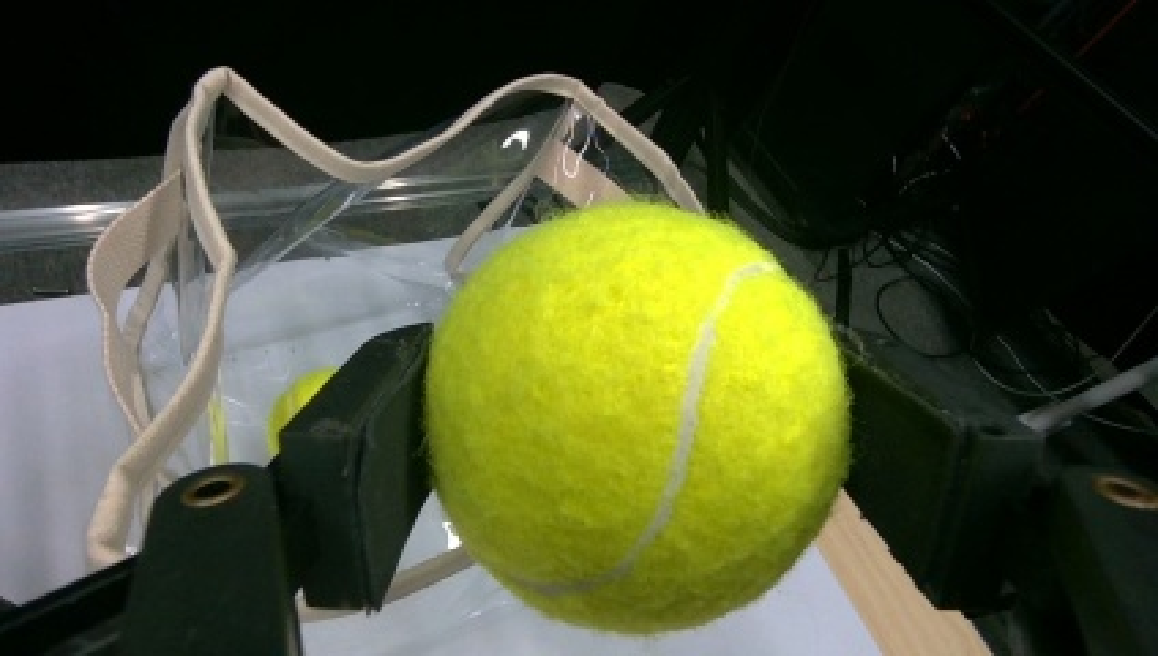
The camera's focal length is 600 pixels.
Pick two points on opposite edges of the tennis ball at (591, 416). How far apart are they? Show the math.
Real size ≈ 5.8 cm
Opposite edges: (427, 416), (848, 416)
Apparent size = 848 - 427 = 421 px
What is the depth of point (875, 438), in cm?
8.3
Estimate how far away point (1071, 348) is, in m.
1.57
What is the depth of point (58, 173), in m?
1.11
